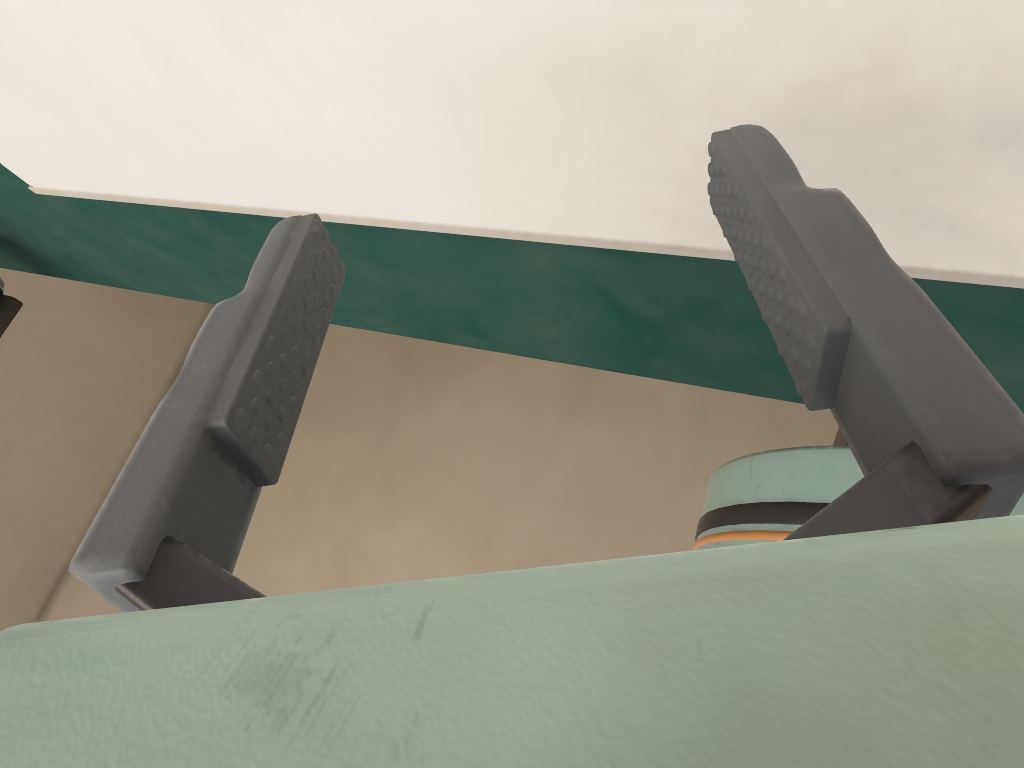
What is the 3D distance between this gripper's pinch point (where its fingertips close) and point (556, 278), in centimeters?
18.8

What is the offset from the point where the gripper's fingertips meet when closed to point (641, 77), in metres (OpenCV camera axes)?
(0.035, -0.047, 0.039)

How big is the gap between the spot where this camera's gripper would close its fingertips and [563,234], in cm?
11.9

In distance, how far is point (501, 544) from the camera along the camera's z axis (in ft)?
6.288

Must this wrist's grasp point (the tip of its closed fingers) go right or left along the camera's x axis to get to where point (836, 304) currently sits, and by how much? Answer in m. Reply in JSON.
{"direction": "right", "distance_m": 0.041}

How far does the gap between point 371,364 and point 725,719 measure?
2386 mm

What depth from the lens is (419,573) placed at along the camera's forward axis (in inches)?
76.58

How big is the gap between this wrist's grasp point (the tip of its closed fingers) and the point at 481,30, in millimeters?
74

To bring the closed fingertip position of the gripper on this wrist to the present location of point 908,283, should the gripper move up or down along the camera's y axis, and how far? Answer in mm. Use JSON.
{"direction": "down", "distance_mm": 25}

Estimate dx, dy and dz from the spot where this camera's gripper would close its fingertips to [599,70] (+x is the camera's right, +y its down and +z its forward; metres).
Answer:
(0.024, -0.050, 0.041)

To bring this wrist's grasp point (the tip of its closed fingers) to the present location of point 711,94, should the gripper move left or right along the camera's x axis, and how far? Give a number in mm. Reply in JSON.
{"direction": "right", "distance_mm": 54}

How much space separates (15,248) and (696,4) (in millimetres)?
641

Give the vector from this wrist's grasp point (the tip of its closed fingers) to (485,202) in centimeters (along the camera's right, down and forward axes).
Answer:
(-1.1, -3.4, 11.1)

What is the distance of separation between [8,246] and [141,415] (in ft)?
7.252

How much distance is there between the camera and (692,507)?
1.815 metres

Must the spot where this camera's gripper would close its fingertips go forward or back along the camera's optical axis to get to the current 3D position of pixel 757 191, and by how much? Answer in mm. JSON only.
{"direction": "back", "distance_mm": 30}

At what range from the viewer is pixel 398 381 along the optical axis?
228.6 cm

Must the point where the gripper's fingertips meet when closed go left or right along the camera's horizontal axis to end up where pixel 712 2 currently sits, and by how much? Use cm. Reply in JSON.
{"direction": "right", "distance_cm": 4.7}

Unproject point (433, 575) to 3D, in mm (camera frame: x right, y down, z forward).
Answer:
(-248, 605, 1930)

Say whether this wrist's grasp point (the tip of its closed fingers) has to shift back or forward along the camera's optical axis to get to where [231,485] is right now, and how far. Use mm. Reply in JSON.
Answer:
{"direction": "back", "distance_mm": 38}
